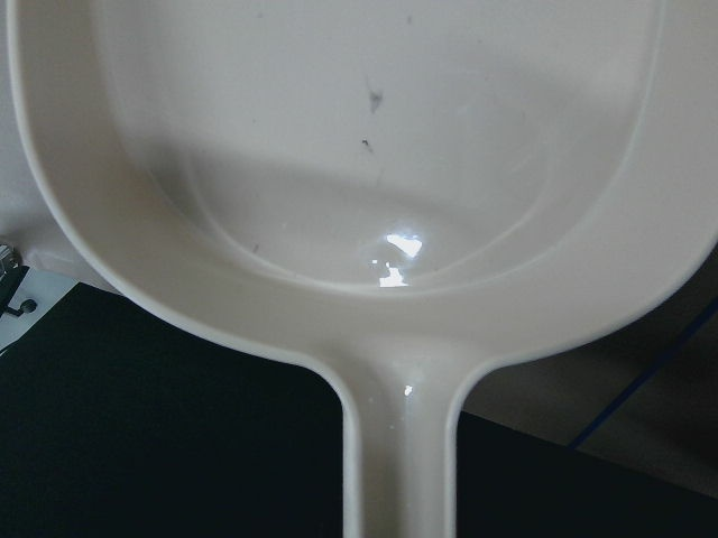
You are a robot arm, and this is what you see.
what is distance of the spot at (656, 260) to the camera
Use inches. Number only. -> 5.6
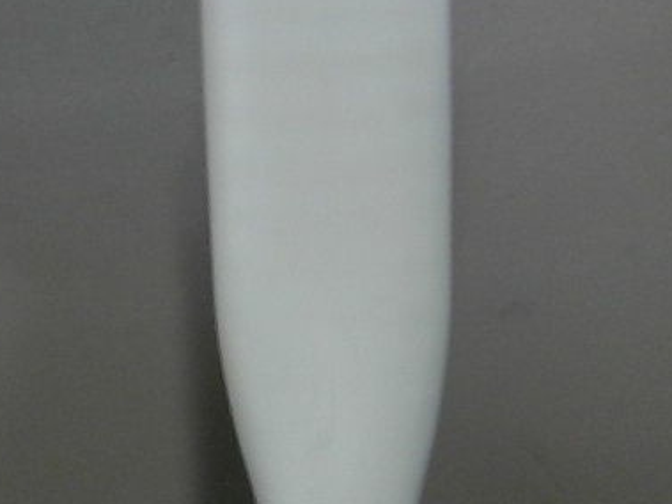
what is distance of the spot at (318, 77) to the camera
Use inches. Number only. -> 4.3
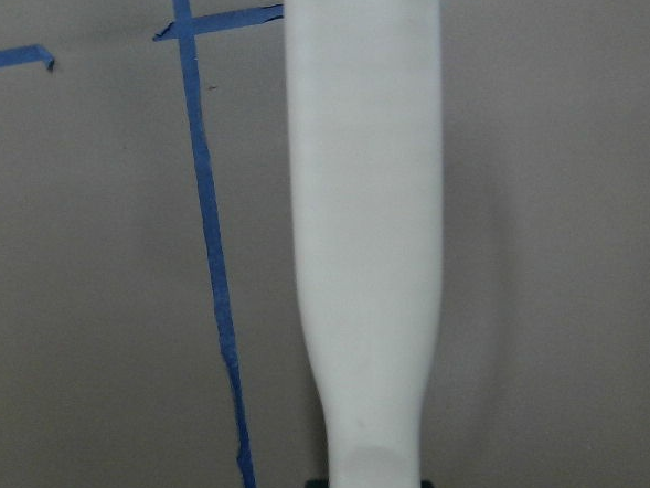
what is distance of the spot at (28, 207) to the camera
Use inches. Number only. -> 12.2
